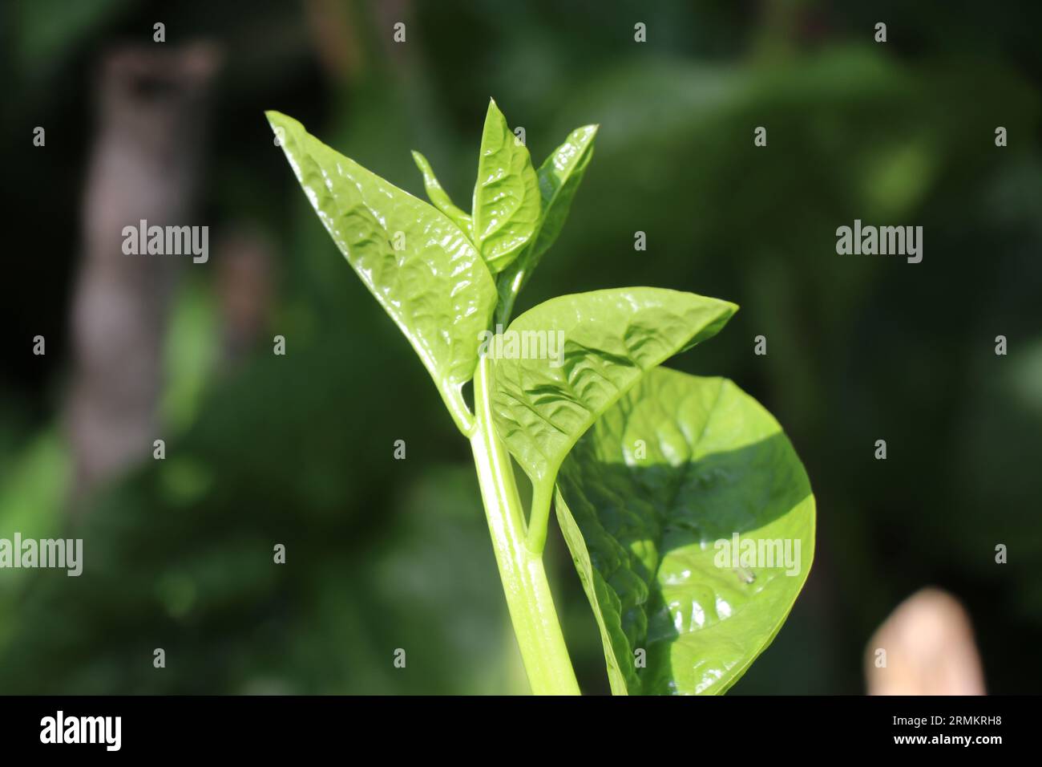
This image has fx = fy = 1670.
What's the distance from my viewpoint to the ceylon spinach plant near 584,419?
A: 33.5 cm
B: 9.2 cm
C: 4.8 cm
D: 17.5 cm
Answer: A
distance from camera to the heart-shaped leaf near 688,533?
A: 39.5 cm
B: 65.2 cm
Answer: A
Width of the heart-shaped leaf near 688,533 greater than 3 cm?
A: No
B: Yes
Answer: B
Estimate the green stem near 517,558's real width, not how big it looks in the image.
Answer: 0.8 cm
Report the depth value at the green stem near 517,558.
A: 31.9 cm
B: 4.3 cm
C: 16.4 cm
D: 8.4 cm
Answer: A
